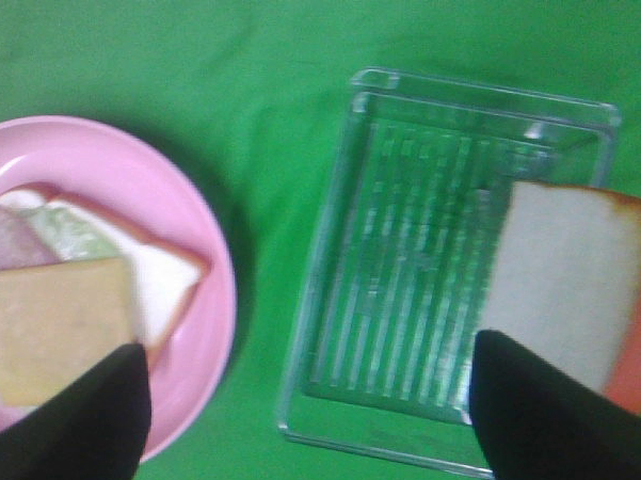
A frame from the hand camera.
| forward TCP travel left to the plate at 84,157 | 0.219 metres |
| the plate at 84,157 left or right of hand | Left |
